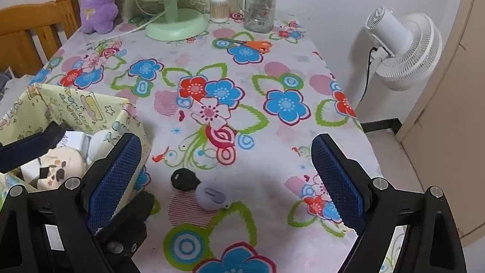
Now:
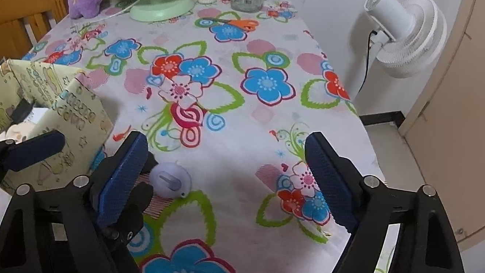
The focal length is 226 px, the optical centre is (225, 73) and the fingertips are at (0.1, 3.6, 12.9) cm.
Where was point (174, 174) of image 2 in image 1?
[218, 190]
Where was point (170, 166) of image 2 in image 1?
[211, 182]
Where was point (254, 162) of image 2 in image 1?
[282, 174]
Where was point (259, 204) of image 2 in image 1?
[289, 209]
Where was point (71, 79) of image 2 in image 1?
[119, 109]
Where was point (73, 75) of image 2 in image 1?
[120, 106]
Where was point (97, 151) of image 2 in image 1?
[139, 172]
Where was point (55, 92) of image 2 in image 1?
[94, 118]
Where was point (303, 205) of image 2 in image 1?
[323, 208]
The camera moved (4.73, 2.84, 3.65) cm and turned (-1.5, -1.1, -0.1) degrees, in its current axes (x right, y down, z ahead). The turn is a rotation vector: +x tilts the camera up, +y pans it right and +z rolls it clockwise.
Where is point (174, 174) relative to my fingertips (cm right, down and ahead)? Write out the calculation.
In image 1: (218, 190)
Lens distortion: too large to triangulate
Depth ~ 20.8 cm
Right of the camera ~ -5.2 cm
Down from the camera ~ 10.2 cm
Offset = (right, down, depth) - fingertips = (-5.2, 10.2, 20.8) - (0.1, 3.6, 12.9) = (-5.3, 6.6, 7.9) cm
Between the fingers? no
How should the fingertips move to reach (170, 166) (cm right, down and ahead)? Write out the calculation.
In image 1: (211, 182)
Lens distortion: too large to triangulate
Depth ~ 21.5 cm
Right of the camera ~ -5.7 cm
Down from the camera ~ 9.5 cm
Offset = (right, down, depth) - fingertips = (-5.7, 9.5, 21.5) - (0.1, 3.6, 12.9) = (-5.8, 5.9, 8.6) cm
Between the fingers? no
